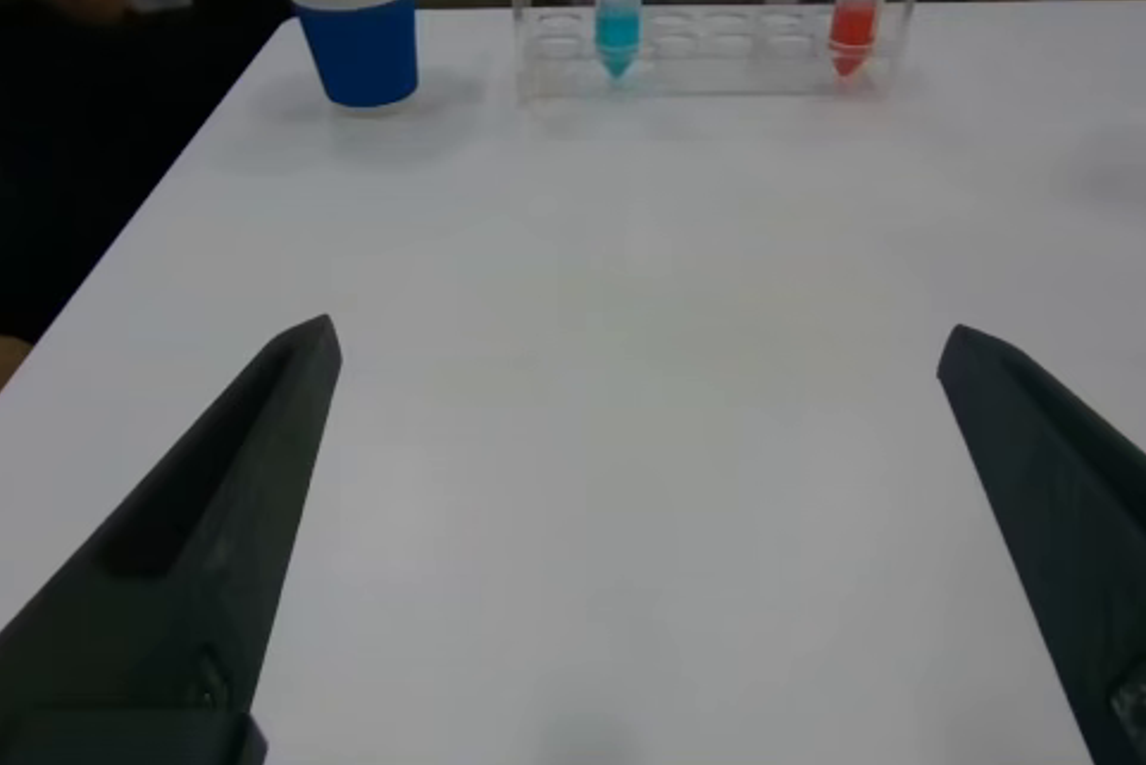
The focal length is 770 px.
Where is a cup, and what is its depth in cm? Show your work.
Position in the image: (365, 41)
Endpoints: (303, 30), (412, 27)
Size in pixels = √((412 − 303)² + (30 − 27)²) = 109 px
Actual size ≈ 6.2 cm
Distance from the camera = focal length × actual size ÷ size in pixels = 770 × 6.2 ÷ 109 = 43.8 cm
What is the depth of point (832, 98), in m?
0.489
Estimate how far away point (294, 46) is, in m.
0.556
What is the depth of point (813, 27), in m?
0.571
